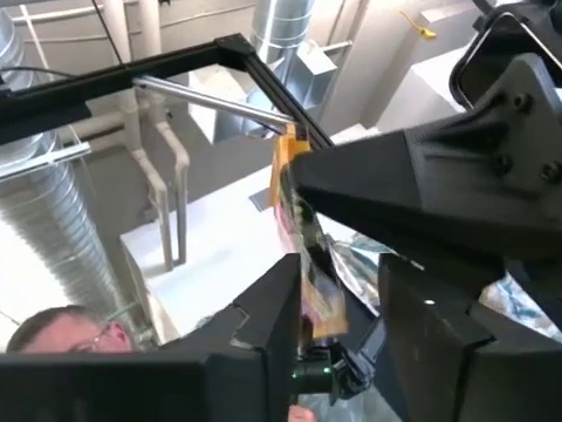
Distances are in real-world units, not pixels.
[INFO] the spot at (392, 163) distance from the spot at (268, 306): 2.4 inches
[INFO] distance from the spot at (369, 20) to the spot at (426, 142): 146.0 inches
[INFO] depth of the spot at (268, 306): 2.9 inches
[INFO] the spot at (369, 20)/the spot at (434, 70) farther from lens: the spot at (434, 70)
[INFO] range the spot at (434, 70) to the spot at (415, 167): 182.1 inches
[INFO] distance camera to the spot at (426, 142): 4.5 inches
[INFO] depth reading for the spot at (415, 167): 4.3 inches
